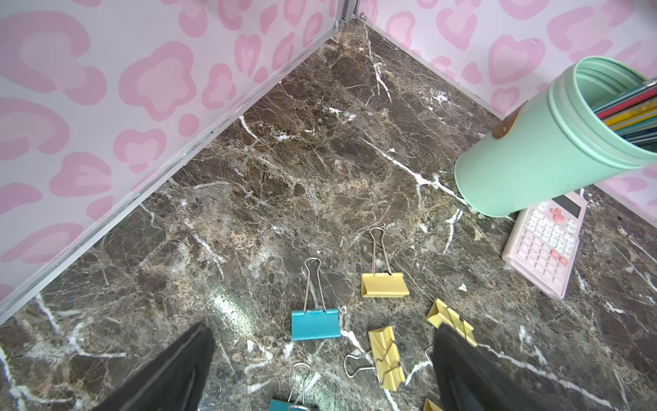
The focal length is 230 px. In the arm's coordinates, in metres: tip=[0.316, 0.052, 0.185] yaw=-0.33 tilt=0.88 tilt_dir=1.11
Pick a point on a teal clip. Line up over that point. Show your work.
Teal clip: at (316, 324)
Where the gripper would land: (297, 318)
Error right in the image ≈ 0.020 m
Error up in the image ≈ -0.005 m
Image right, in the arm's axes = (cos(yaw), sin(yaw)) = (cos(-0.33), sin(-0.33)) = (0.946, -0.324)
Image up, in the arm's axes = (-sin(yaw), cos(yaw)) = (0.324, 0.946)
Move = error right × image right + error up × image up = 0.020 × (0.946, -0.324) + (-0.005) × (0.324, 0.946) = (0.017, -0.011) m
Target = tip + move = (0.316, 0.052) + (0.017, -0.011) = (0.333, 0.041) m
Length of the move = √(0.017² + (-0.011)²) = 0.02025 m
Lined up before the move (within 0.02 m)? 0.02025 ≥ 0.02, so no
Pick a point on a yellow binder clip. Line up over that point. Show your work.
Yellow binder clip: at (379, 284)
Where the gripper would land: (297, 318)
Error right in the image ≈ 0.094 m
Error up in the image ≈ 0.033 m
Image right, in the arm's axes = (cos(yaw), sin(yaw)) = (cos(-0.33), sin(-0.33)) = (0.946, -0.324)
Image up, in the arm's axes = (-sin(yaw), cos(yaw)) = (0.324, 0.946)
Move = error right × image right + error up × image up = 0.094 × (0.946, -0.324) + 0.033 × (0.324, 0.946) = (0.100, 0.001) m
Target = tip + move = (0.316, 0.052) + (0.100, 0.001) = (0.416, 0.053) m
Length of the move = √(0.100² + 0.001²) = 0.100 m
Lined up before the move (within 0.02 m)? 0.100 ≥ 0.02, so no
